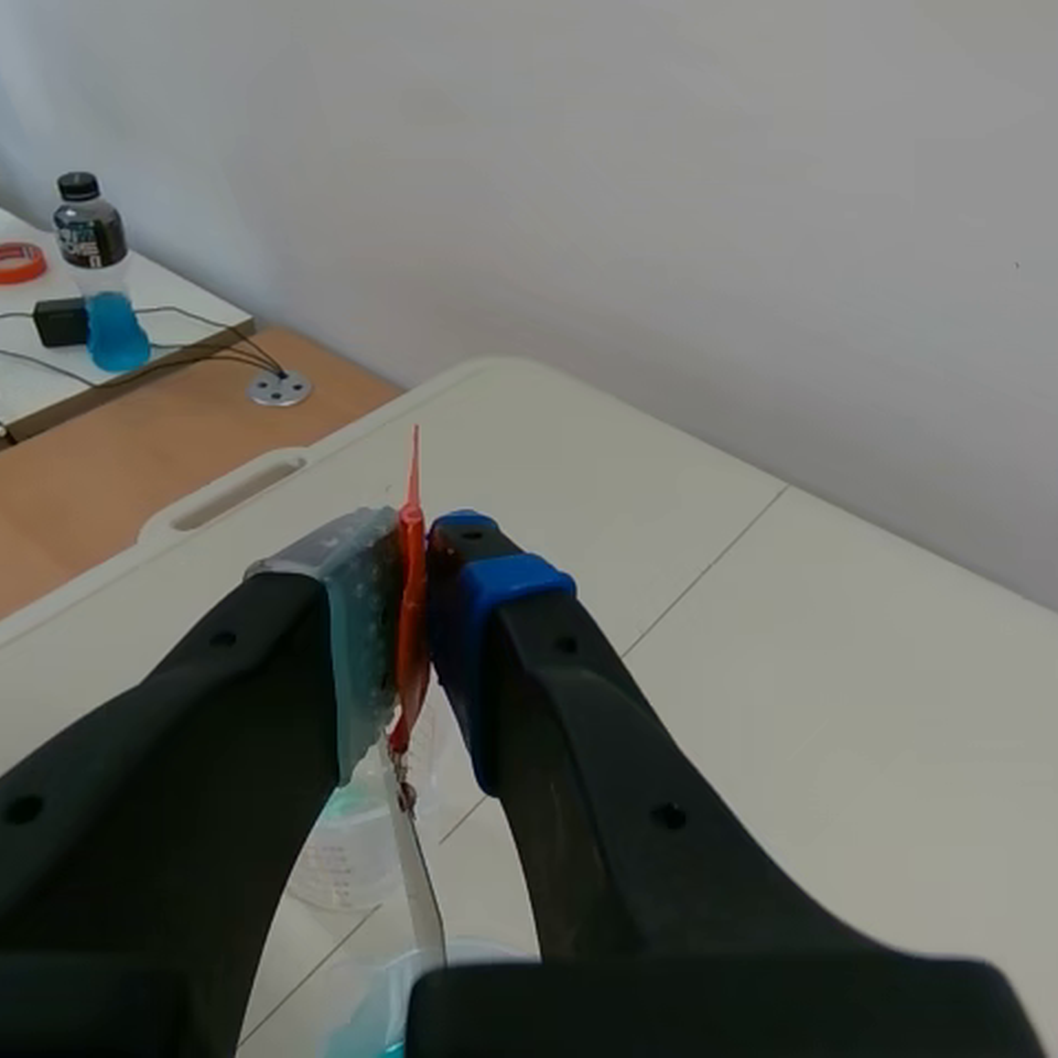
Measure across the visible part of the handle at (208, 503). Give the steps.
True size ~ 13.2 cm
Opposite edges: (140, 541), (306, 449)
Apparent size = sqrt((306 - 140)**2 + (541 - 449)**2) = 190 px
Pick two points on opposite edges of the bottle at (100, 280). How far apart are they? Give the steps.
True size ~ 23.1 cm
Opposite edges: (77, 173), (121, 371)
Apparent size = sqrt((121 - 77)**2 + (371 - 173)**2) = 203 px
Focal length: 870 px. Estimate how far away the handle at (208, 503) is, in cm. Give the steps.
Distance from the camera = focal length * true size / apparent size = 870 * 13.2 / 190 = 60.4 cm
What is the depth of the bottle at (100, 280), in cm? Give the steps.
Distance from the camera = focal length * true size / apparent size = 870 * 23.1 / 203 = 99.0 cm
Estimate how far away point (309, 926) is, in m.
0.369
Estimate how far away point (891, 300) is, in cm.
63.4
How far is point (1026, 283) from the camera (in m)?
0.571
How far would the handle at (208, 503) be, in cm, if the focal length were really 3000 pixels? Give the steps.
Distance from the camera = focal length * true size / apparent size = 3000 * 13.2 / 190 = 208.4 cm
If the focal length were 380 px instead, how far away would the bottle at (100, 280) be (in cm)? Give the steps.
Distance from the camera = focal length * true size / apparent size = 380 * 23.1 / 203 = 43.2 cm
